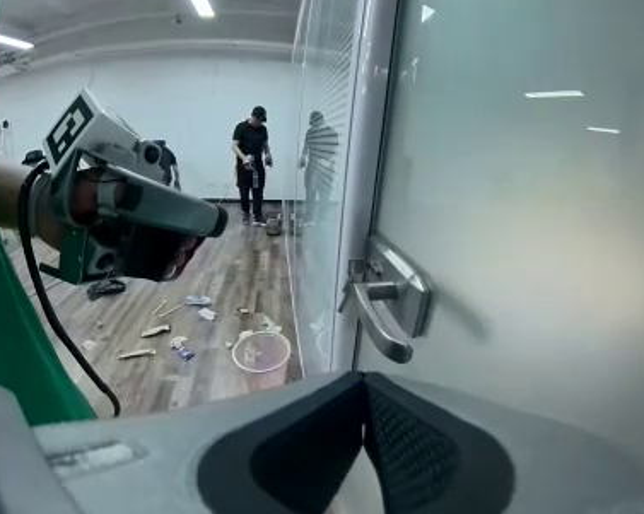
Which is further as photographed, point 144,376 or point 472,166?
point 144,376

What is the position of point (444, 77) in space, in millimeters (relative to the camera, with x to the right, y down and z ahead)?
(112, -171, 194)

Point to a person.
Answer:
[253, 163]

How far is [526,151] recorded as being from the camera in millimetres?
126

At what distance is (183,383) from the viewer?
50.15 inches

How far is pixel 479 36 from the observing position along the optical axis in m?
0.140

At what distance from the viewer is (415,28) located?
226mm

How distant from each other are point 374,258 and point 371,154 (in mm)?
157

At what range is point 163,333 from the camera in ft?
5.242

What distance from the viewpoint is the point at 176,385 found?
1.255m

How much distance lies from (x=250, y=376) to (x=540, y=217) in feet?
4.566

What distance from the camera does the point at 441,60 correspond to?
0.635 ft

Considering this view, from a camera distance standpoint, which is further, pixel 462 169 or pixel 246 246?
pixel 246 246

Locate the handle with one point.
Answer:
[381, 332]

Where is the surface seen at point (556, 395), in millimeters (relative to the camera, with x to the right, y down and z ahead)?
(142, 91, 111)

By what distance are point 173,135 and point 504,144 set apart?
202.99 inches

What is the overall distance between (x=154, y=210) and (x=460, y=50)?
28.4 cm

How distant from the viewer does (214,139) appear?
4.178 meters
